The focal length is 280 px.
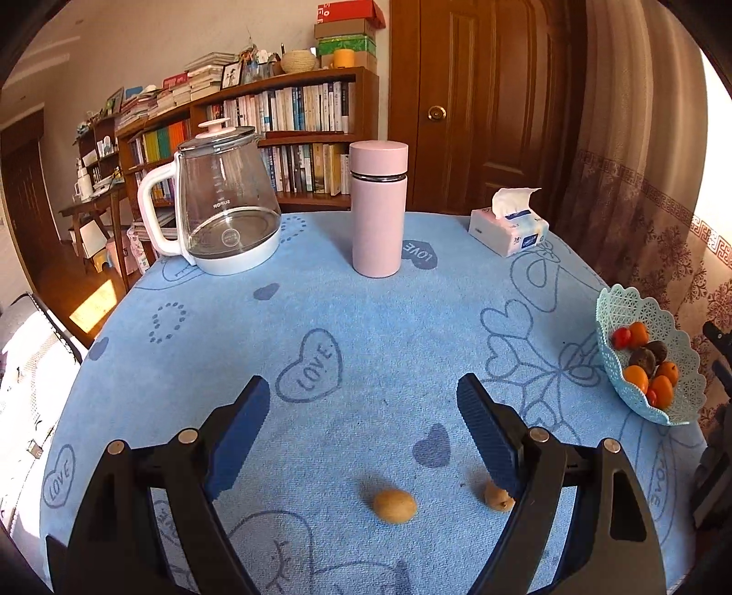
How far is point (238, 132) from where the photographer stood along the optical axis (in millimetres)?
280

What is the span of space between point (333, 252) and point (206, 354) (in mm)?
227

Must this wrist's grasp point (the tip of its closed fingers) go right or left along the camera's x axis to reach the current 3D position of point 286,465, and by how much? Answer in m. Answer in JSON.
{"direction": "left", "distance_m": 0.056}

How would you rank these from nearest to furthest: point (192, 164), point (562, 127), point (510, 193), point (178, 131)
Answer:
point (192, 164), point (510, 193), point (562, 127), point (178, 131)

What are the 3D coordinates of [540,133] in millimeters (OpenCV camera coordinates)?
(747, -710, 855)

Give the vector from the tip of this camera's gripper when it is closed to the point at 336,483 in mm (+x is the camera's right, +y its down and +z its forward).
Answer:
(-19, 94, 40)

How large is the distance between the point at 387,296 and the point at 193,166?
0.296 metres

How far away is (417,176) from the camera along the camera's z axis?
114.1 cm

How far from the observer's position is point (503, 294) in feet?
1.084

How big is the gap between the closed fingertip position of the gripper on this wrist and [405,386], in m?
0.119

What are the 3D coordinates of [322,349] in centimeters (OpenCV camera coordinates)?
(-3.9, 4.6, 26.5)

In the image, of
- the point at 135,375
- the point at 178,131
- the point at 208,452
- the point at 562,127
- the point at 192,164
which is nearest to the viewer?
the point at 208,452

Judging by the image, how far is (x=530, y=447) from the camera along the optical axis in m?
0.065

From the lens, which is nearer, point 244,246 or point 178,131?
point 244,246

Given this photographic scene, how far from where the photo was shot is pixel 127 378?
0.685ft

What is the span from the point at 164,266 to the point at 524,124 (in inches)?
51.13

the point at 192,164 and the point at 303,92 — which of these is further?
the point at 303,92

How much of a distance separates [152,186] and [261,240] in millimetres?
180

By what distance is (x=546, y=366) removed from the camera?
24.4cm

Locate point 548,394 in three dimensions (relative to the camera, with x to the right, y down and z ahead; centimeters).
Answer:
(17.9, 8.9, 21.8)

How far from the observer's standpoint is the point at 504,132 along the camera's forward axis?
0.909 metres

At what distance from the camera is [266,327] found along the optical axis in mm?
283

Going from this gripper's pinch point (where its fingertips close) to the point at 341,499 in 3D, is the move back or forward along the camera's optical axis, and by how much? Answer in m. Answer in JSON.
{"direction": "forward", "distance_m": 0.030}

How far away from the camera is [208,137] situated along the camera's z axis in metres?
0.267

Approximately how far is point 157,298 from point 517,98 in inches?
52.15

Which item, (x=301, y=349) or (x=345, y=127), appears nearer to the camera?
(x=301, y=349)

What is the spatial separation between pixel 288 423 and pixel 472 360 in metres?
0.178
